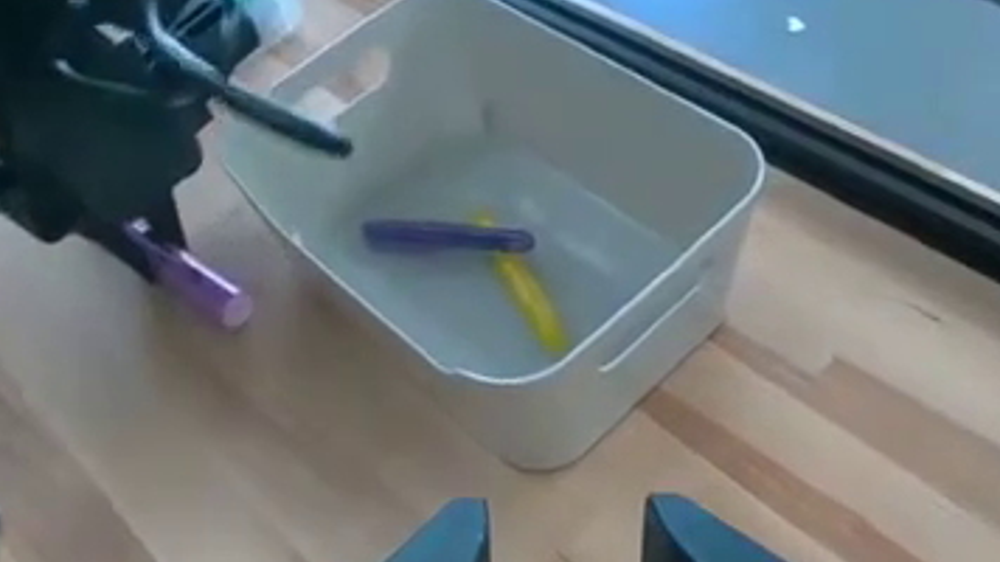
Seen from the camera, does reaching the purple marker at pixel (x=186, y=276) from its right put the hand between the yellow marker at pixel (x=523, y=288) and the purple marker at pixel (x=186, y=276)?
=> yes
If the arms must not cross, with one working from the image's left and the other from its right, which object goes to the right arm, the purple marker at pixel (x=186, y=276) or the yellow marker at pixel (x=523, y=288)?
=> the yellow marker
